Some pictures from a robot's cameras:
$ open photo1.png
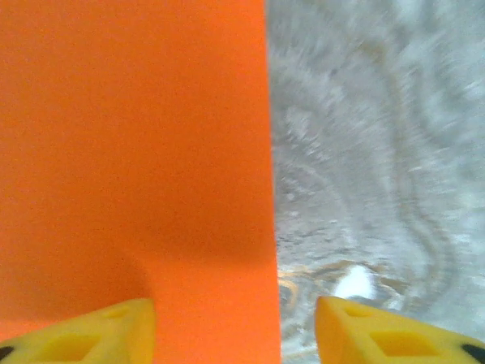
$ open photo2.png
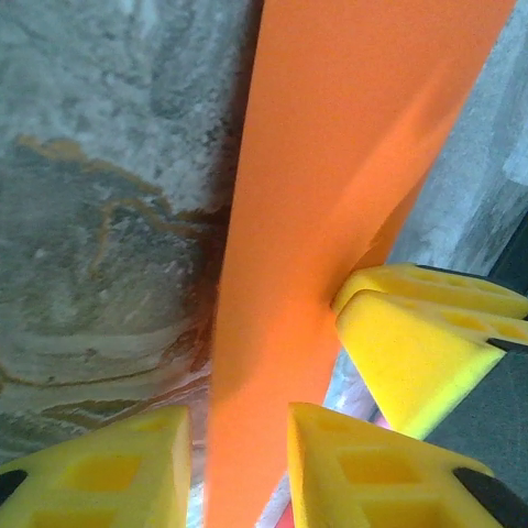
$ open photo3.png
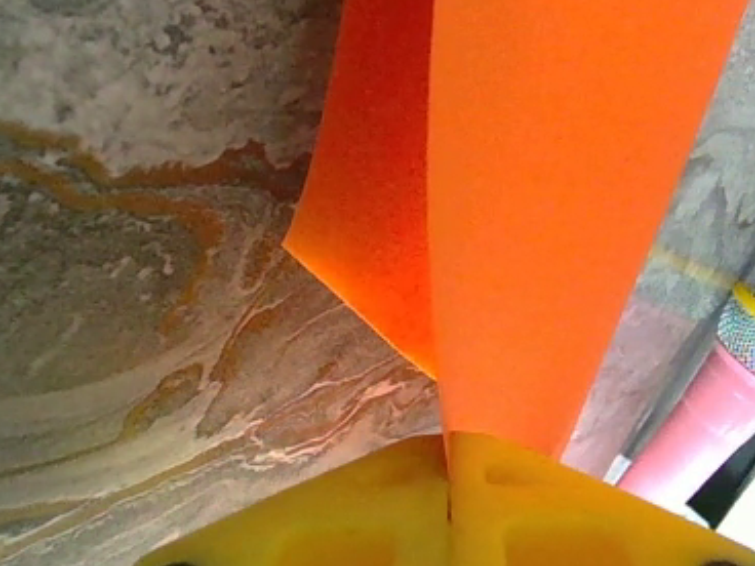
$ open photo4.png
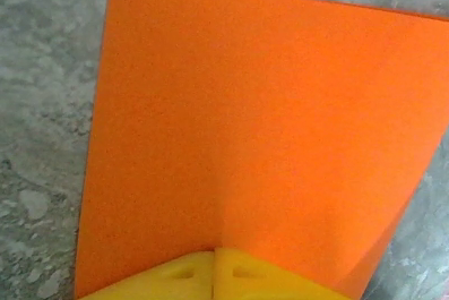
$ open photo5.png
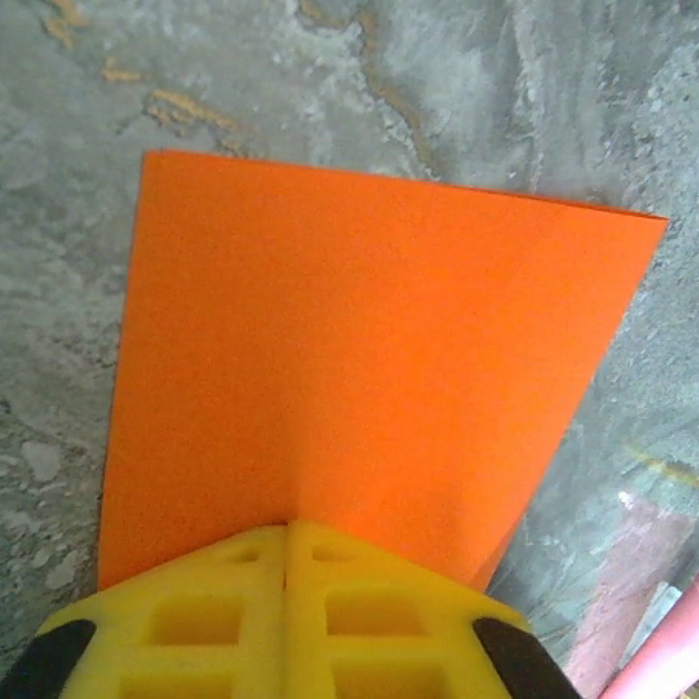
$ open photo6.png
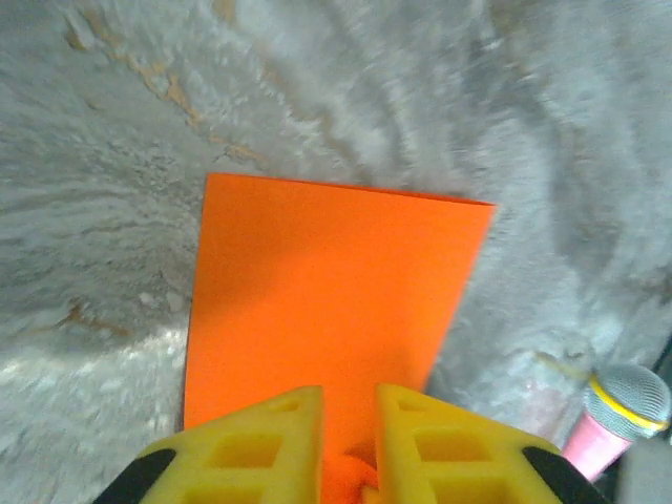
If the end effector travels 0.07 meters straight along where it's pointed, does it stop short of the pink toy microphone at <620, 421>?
Yes.
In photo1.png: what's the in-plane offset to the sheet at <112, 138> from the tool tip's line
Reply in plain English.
Move 0.034 meters left and 0.048 meters up.
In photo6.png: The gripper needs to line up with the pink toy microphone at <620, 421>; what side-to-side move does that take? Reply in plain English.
Best guess: 0.198 meters right.
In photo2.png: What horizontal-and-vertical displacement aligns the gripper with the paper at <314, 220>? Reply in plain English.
0.018 meters right and 0.038 meters up, then it's aligned.
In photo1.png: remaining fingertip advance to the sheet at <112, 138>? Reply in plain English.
Looks like 0.017 meters.
